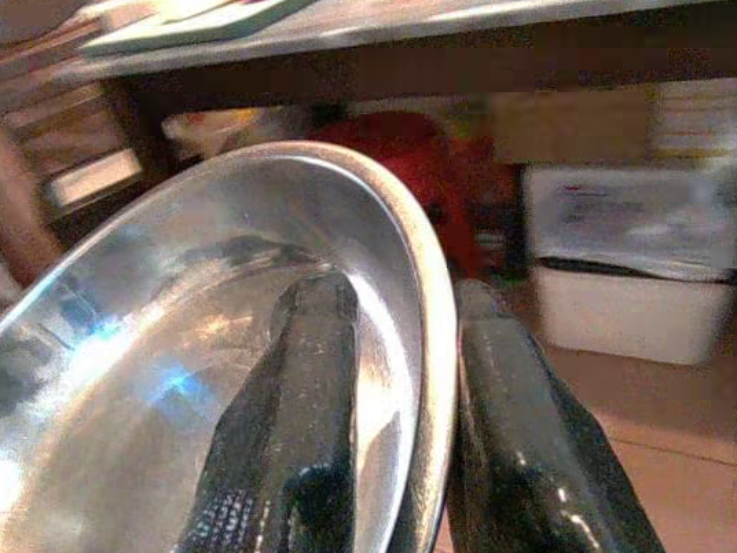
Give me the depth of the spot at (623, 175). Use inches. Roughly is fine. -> Somewhere near 41in.
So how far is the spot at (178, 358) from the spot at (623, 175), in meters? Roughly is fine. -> Just about 1.03m.
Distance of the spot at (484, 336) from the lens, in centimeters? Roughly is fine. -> 8cm from the camera.
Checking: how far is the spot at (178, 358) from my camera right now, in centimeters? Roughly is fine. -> Around 18cm.
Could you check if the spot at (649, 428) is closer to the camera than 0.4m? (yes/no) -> No.
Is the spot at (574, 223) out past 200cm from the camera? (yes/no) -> No.
